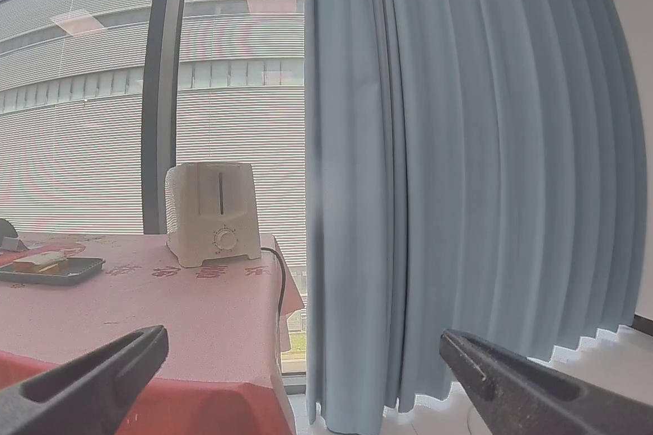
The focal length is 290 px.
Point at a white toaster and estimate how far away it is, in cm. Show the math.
Position in the image: (211, 206)
Endpoints: (206, 162), (215, 259)
Size in the image = √((215 - 206)² + (259 - 162)²) = 97 px
Actual size ≈ 15.2 cm
Distance = focal length · actual size / size in the image = 290 · 15.2 / 97 = 45.4 cm
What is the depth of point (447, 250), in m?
0.936
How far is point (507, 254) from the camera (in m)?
0.970
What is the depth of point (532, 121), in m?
0.943
